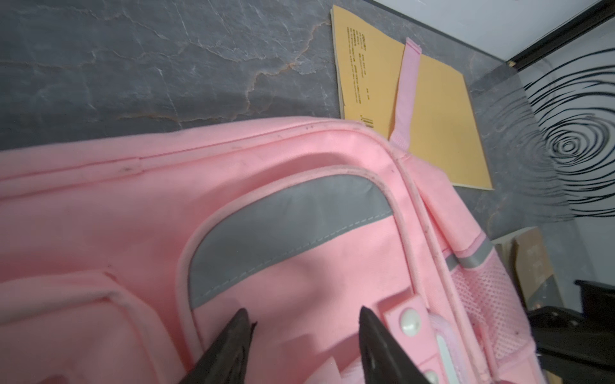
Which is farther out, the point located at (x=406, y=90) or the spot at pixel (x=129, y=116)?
The point located at (x=406, y=90)
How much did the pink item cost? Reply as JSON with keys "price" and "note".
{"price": null, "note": "can't tell the price from a photo"}
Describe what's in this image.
A gripper's dark fingers are over a pink fabric item with a grey panel, on a dark veined surface with a yellowish paper-like piece behind it.
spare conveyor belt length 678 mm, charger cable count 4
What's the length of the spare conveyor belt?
678 mm
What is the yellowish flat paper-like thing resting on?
the dark grey surface
